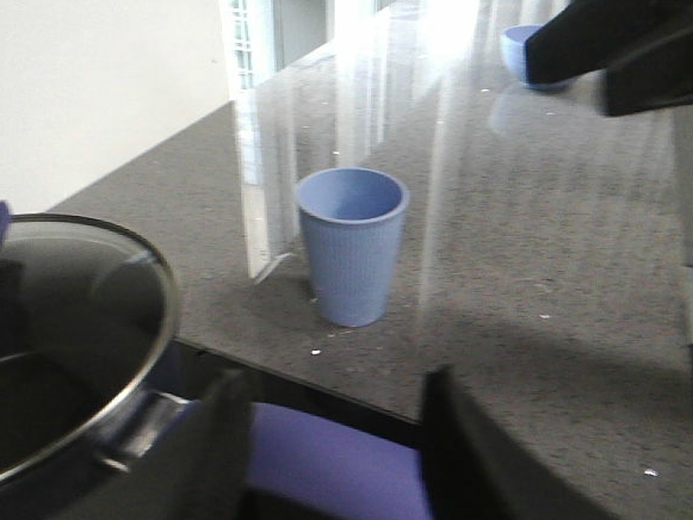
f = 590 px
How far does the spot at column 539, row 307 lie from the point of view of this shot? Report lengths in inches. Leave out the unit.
19.4
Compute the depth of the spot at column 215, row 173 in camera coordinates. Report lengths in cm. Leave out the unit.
66.4
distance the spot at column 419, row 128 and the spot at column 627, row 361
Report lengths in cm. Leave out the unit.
44.2
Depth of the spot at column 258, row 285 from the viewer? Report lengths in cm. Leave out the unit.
50.6
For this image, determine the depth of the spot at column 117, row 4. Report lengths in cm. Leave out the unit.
60.3
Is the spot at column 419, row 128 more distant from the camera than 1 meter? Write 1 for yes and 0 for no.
0
